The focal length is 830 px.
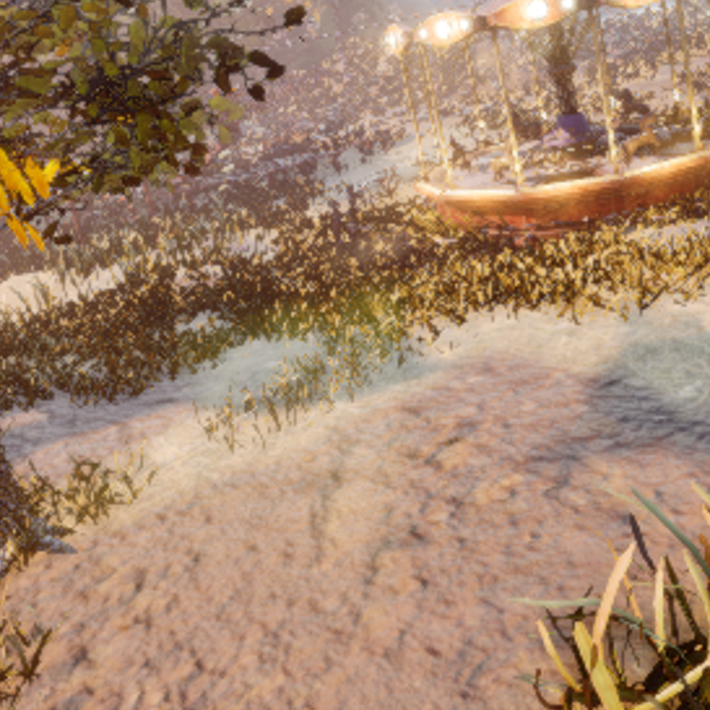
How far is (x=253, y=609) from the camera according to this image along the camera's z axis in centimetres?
629

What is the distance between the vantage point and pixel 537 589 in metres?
5.75

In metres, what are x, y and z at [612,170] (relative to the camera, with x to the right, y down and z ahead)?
(5.42, -3.93, 16.75)

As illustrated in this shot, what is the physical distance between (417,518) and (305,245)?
1695 cm

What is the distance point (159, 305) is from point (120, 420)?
22.7 ft

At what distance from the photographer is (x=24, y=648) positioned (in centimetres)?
648

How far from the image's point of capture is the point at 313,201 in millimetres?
26482

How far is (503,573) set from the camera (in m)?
5.97

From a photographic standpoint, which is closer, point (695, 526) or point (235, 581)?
point (695, 526)

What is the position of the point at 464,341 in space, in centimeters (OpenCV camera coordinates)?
(131, -23, 991)

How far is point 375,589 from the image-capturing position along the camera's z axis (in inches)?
243

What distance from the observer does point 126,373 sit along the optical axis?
1119 centimetres

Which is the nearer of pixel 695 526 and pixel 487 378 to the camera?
pixel 695 526

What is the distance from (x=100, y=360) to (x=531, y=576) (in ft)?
25.5

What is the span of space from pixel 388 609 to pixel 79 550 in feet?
9.97

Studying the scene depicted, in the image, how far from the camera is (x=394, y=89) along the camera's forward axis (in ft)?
195

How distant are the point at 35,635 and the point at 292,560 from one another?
1.87m

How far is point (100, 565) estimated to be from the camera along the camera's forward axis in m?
7.30

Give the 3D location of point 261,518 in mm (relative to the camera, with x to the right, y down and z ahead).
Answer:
(-754, 1275, 7387)

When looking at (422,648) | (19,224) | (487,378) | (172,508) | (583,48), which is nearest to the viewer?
(19,224)

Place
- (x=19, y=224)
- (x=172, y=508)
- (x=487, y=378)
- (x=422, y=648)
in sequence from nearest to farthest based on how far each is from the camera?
(x=19, y=224) < (x=422, y=648) < (x=172, y=508) < (x=487, y=378)

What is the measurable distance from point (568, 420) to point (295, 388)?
3.38m

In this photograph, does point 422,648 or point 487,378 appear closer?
point 422,648
